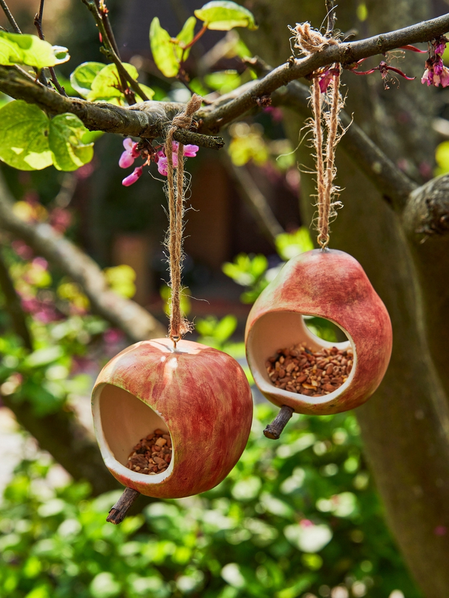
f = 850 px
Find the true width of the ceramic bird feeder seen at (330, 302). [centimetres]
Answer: 10.3 cm
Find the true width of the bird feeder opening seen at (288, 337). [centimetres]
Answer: 9.1 cm
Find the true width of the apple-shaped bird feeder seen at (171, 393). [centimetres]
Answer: 10.2 cm
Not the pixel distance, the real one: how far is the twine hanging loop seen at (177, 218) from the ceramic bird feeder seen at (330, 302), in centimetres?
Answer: I get 12.5 cm.
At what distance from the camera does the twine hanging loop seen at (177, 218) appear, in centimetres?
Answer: About 55.7 cm.
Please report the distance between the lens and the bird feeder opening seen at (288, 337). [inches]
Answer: Maybe 27.6 in.
